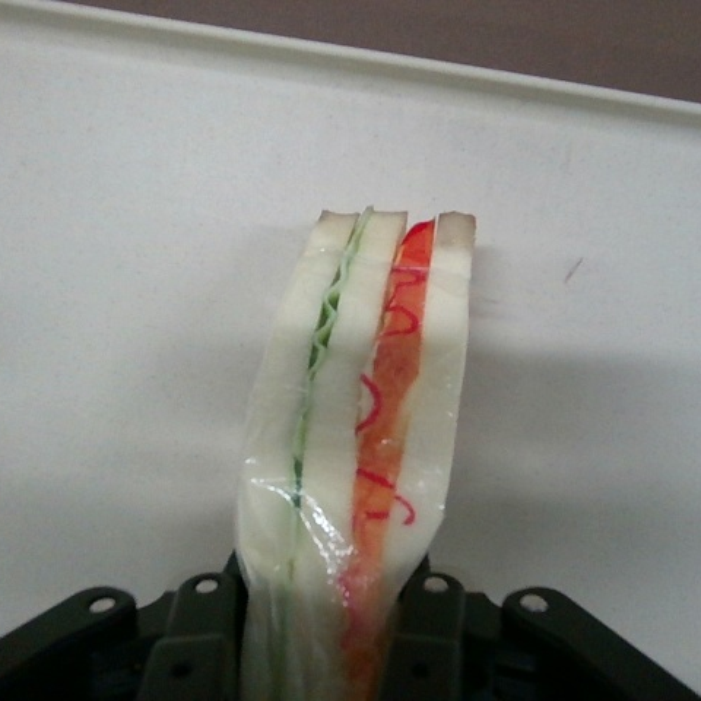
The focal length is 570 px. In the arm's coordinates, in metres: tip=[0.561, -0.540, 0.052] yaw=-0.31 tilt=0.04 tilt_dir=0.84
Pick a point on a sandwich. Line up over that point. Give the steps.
Sandwich: at (355, 437)
Where the gripper would land: (340, 539)
Error right in the picture ≈ 0.006 m
Error up in the picture ≈ 0.041 m
Picture right, in the arm's axes = (cos(yaw), sin(yaw)) = (cos(-0.31), sin(-0.31)) = (0.952, -0.305)
Picture up, in the arm's axes = (-sin(yaw), cos(yaw)) = (0.305, 0.952)
Move = error right * picture right + error up * picture up = 0.006 * (0.952, -0.305) + 0.041 * (0.305, 0.952) = (0.018, 0.037) m
New position = tip + move = (0.561, -0.540) + (0.018, 0.037) = (0.579, -0.503) m
Distance to move = sqrt(0.018^2 + 0.037^2) = 0.041 m
Already lined up (within 0.02 m)? 0.041 >= 0.02, so no
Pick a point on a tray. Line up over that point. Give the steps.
Tray: at (86, 292)
Where the gripper would land: (340, 539)
Error right in the picture ≈ -0.089 m
Error up in the picture ≈ 0.071 m
Picture right, in the arm's axes = (cos(yaw), sin(yaw)) = (cos(-0.31), sin(-0.31)) = (0.952, -0.305)
Picture up, in the arm's axes = (-sin(yaw), cos(yaw)) = (0.305, 0.952)
Move = error right * picture right + error up * picture up = -0.089 * (0.952, -0.305) + 0.071 * (0.305, 0.952) = (-0.063, 0.095) m
New position = tip + move = (0.561, -0.540) + (-0.063, 0.095) = (0.498, -0.445) m
Distance to move = sqrt((-0.063)^2 + 0.095^2) = 0.114 m
Already lined up (within 0.02 m)? 0.114 >= 0.02, so no
